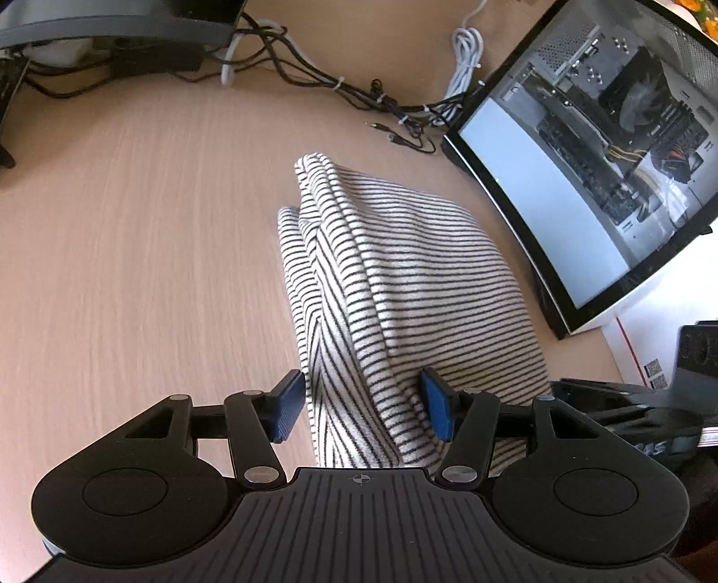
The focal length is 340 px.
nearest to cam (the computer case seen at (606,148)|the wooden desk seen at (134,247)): the wooden desk
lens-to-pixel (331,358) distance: 5.2 in
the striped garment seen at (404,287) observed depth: 5.7 in
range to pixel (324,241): 5.7 in
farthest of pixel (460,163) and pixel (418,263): pixel (460,163)
